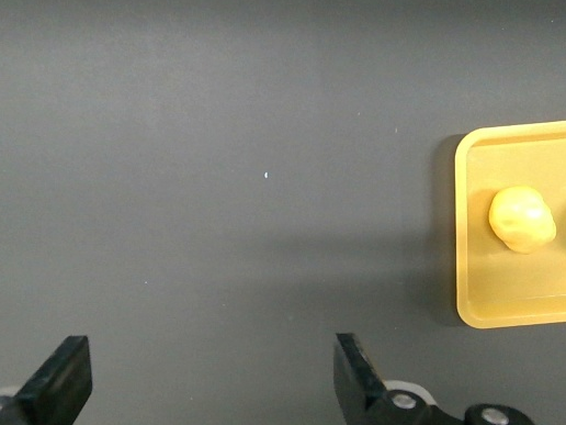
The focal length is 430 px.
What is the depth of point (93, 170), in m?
0.562
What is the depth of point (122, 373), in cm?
60.3
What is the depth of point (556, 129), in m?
0.525
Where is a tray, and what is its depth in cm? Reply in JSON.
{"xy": [506, 288], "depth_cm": 57.8}
